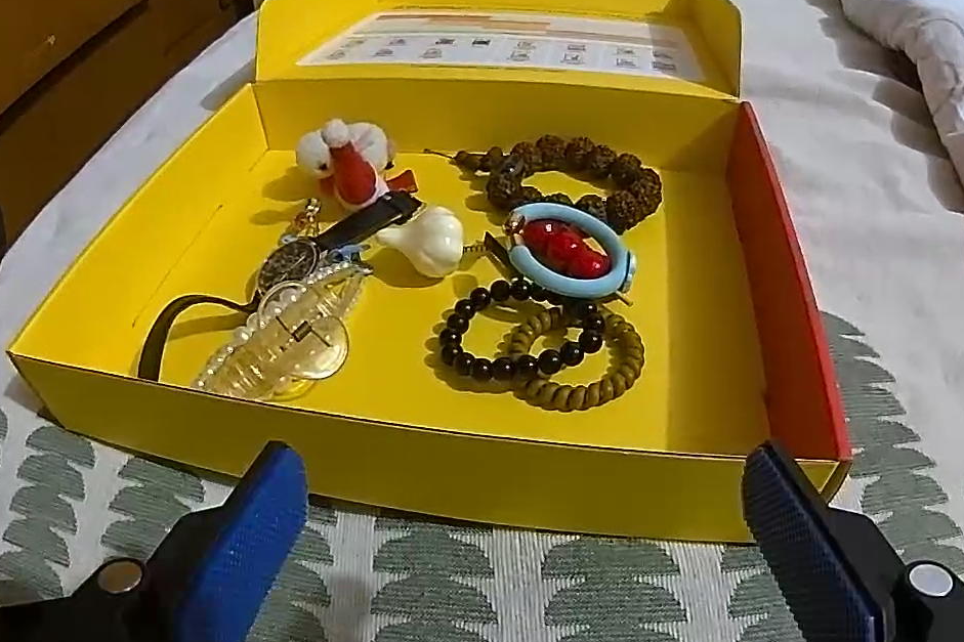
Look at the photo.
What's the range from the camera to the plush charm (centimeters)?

32.9

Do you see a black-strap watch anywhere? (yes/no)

yes

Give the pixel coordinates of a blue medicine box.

not found

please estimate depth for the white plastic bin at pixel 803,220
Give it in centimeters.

no white plastic bin visible

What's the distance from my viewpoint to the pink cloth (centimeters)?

no pink cloth in view

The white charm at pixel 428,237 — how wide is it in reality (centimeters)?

3.1

